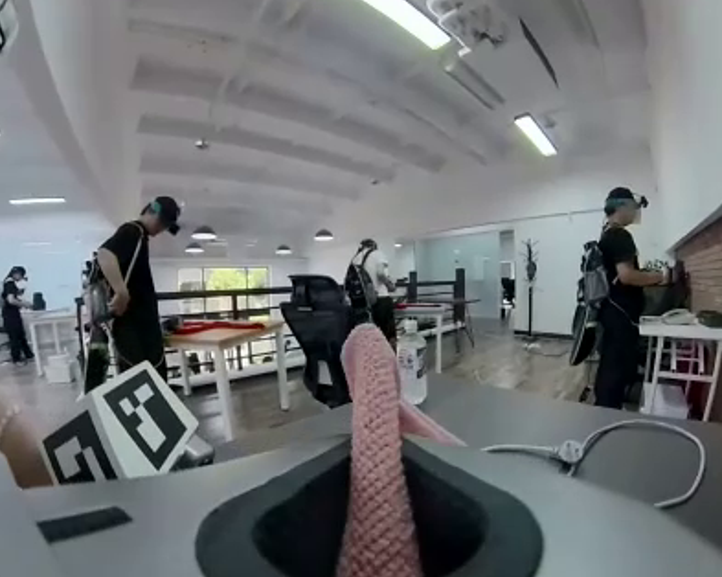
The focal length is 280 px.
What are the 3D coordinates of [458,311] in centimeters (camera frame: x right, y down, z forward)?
(179.8, 42.3, 489.8)

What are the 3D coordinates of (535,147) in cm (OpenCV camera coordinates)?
(310.6, -257.5, 414.4)

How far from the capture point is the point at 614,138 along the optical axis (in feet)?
9.949

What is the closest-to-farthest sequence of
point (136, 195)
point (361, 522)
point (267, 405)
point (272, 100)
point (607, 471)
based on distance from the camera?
point (361, 522)
point (607, 471)
point (267, 405)
point (272, 100)
point (136, 195)

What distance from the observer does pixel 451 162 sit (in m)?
5.294

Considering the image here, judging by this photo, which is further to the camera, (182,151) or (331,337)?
(182,151)

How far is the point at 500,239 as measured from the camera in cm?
513.0

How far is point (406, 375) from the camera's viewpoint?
63.5cm

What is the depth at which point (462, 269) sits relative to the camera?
5.366m

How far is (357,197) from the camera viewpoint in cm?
591.3

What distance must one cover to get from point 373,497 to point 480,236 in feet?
19.273

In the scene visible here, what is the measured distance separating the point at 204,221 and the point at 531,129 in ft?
19.402

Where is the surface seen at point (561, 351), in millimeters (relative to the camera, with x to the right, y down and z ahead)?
(3009, 951, 3509)

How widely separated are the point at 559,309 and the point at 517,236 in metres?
1.592

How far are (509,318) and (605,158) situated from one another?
3.481m

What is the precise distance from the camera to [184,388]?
240.1cm

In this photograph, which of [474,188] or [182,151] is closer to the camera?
[182,151]

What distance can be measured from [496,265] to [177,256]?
6.439 m

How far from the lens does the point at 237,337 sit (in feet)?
5.356

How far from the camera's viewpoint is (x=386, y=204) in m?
5.816

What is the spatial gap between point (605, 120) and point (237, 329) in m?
5.011

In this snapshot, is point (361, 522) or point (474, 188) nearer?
point (361, 522)

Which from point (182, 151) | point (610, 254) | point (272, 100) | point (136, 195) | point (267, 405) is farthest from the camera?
point (136, 195)
